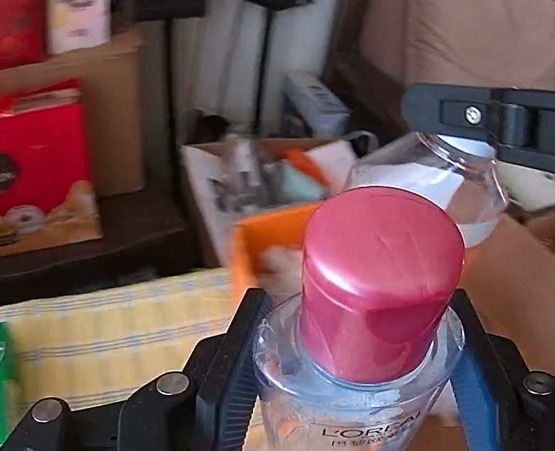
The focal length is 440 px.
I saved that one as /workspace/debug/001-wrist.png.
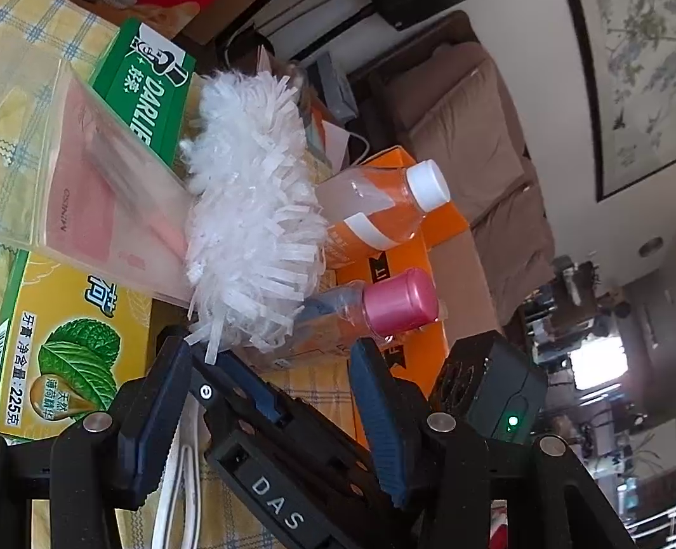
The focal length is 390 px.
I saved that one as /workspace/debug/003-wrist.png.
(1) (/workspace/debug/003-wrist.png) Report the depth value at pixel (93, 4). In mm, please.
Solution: It's about 372 mm away.
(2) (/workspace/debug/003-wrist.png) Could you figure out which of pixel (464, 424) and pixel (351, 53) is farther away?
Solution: Pixel (351, 53) is further.
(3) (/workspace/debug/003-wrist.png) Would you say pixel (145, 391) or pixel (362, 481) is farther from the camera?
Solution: The more distant is pixel (362, 481).
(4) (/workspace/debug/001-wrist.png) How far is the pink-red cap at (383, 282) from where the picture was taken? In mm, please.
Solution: The pink-red cap at (383, 282) sits about 61 mm away.
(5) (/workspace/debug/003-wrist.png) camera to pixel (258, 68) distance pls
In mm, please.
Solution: About 624 mm.
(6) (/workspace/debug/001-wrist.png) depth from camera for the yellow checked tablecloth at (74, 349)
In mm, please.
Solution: About 335 mm.
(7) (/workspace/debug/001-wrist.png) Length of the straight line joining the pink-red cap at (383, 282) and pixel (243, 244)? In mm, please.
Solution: Roughly 273 mm in a straight line.
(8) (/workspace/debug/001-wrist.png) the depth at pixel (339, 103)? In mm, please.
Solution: Estimated at 986 mm.
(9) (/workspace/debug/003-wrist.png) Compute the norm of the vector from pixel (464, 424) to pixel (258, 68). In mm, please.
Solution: About 693 mm.
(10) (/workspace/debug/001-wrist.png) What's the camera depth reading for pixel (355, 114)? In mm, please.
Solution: Roughly 960 mm from the viewpoint.
